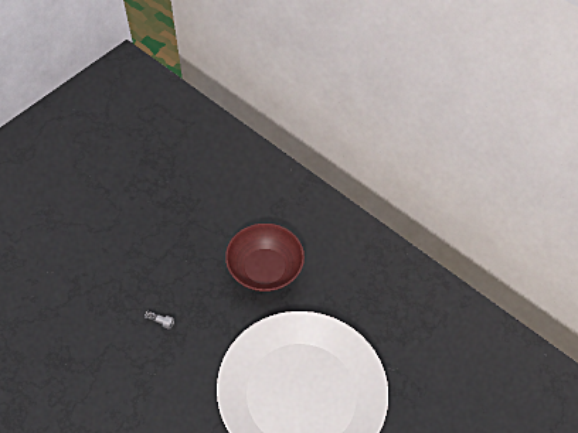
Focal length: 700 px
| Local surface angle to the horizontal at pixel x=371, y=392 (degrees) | 34 degrees |
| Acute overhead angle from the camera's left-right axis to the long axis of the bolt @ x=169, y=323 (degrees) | 21 degrees |
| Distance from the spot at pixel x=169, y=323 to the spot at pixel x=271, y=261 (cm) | 19 centimeters |
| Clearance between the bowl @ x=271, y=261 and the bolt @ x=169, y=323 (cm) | 11 centimeters |
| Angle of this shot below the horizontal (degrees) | 56 degrees |
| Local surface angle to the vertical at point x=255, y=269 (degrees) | 90 degrees |
